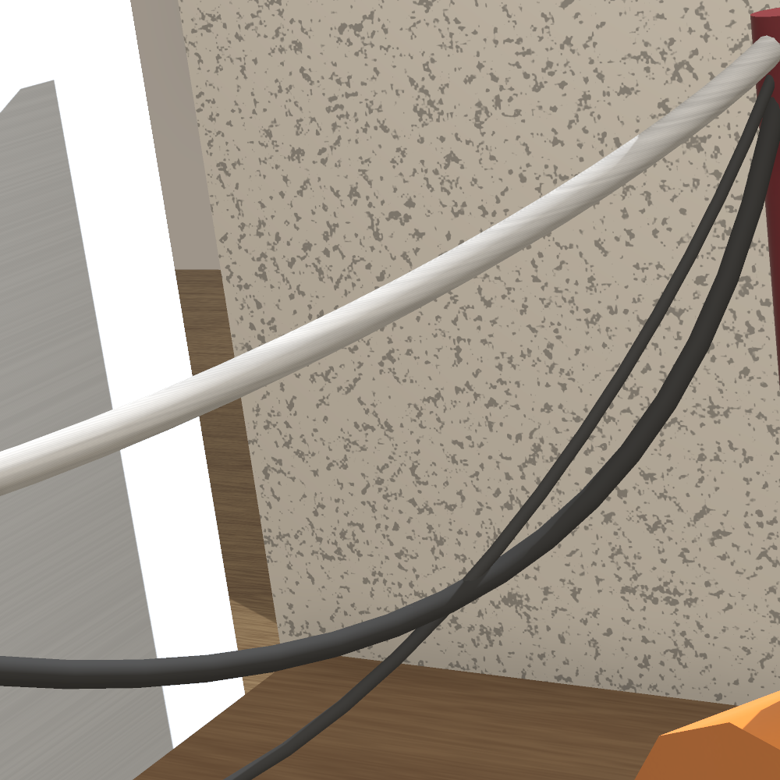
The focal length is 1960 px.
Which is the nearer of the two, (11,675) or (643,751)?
(11,675)

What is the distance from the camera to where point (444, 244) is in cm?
79.5

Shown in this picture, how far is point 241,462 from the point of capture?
13.075 ft

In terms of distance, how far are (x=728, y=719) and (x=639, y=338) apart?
0.616 ft

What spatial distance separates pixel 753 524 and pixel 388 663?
13.18 inches

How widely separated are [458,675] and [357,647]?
1.347ft

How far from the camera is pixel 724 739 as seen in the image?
0.32m

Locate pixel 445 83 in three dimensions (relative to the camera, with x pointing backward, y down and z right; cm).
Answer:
(-77.2, -12.1, 2.2)

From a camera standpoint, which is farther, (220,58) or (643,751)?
(220,58)

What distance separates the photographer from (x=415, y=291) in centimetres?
44.5

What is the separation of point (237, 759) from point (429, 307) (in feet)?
0.66

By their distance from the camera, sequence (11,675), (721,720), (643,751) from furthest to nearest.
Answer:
(643,751) → (11,675) → (721,720)

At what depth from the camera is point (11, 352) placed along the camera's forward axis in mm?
805

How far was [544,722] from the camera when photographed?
799mm

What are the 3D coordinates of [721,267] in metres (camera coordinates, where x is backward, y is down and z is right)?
(-0.520, -0.033, 0.088)

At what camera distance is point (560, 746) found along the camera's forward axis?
0.78 meters

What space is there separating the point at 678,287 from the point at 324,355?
0.386ft

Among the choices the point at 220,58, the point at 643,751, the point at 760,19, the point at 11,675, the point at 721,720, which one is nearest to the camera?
the point at 721,720

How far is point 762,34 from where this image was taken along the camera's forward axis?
20.43 inches

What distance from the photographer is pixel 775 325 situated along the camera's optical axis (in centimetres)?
54.6

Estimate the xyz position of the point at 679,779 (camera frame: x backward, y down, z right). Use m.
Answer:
(-0.339, 0.068, 0.050)

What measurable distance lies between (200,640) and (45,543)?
0.12 meters
